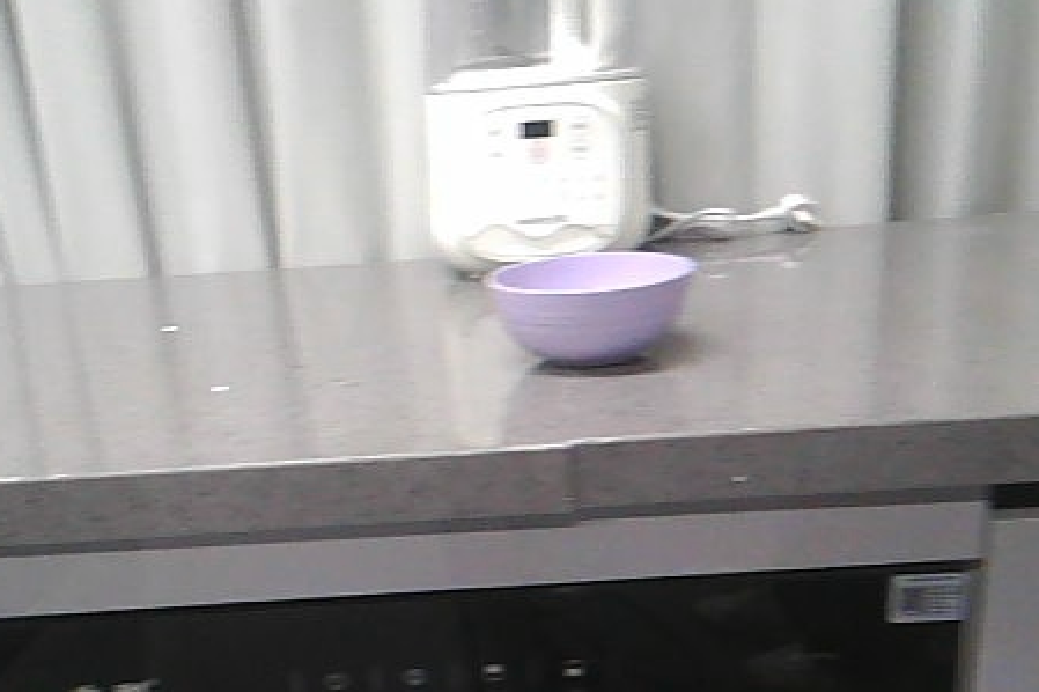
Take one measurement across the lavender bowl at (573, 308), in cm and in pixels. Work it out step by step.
Actual span: about 11.2 cm
Endpoints: (498, 308), (679, 308)
Span in pixels = 679 - 498 = 181 px
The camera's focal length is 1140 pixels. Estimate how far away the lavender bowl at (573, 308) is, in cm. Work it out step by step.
Depth = focal length * actual span / span in pixels = 1140 * 11.2 / 181 = 70.5 cm
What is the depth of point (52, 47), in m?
1.15
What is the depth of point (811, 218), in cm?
113.8
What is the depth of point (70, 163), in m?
1.19
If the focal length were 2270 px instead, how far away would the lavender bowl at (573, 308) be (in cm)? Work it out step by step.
Depth = focal length * actual span / span in pixels = 2270 * 11.2 / 181 = 140.5 cm
